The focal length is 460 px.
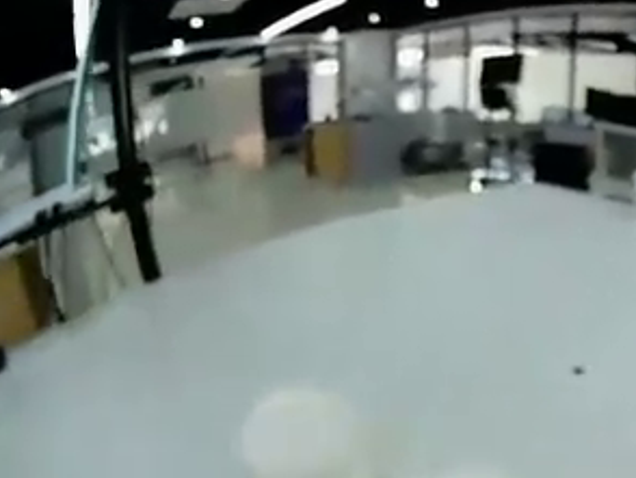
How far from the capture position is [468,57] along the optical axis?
5.581 metres

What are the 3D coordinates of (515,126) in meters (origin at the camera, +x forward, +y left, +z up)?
(5.459, -2.405, 1.550)

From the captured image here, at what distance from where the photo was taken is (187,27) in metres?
5.954

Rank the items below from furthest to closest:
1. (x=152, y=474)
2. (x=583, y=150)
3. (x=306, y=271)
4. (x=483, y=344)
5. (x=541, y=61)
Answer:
1. (x=541, y=61)
2. (x=583, y=150)
3. (x=306, y=271)
4. (x=483, y=344)
5. (x=152, y=474)

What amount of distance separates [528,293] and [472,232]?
0.219 m

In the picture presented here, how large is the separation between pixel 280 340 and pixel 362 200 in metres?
4.356

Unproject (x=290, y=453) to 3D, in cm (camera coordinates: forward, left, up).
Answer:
(14.7, 1.3, -7.2)

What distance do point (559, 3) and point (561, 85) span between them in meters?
1.158

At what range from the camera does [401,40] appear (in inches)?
226.03

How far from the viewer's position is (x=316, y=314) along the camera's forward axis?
0.437 meters

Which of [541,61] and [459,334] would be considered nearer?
[459,334]

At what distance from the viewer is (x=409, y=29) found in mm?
5682

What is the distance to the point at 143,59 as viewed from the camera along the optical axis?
5.912 m

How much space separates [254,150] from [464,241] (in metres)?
6.016

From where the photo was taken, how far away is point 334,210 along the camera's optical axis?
439.1 cm

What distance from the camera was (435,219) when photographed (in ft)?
2.348

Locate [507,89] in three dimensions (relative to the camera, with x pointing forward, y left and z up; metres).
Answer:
(4.179, -1.733, 1.571)

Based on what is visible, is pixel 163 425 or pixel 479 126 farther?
pixel 479 126

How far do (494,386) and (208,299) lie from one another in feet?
1.138

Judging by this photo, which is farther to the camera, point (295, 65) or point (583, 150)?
point (295, 65)

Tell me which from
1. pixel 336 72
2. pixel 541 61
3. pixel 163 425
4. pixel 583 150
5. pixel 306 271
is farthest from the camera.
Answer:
pixel 336 72

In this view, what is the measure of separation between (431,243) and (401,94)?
568.8 centimetres

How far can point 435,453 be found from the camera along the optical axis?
0.233 m
